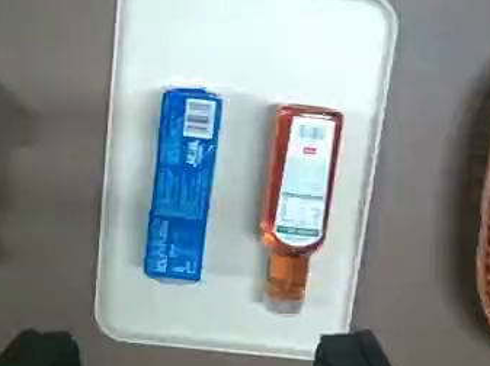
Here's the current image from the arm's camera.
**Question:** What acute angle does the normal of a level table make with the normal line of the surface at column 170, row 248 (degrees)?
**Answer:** 3 deg

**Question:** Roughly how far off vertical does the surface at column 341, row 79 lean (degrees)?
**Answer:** 90 deg

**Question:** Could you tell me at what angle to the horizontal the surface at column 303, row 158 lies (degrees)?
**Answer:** 1 deg

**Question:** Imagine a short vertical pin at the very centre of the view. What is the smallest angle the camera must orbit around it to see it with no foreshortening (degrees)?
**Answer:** 78 deg

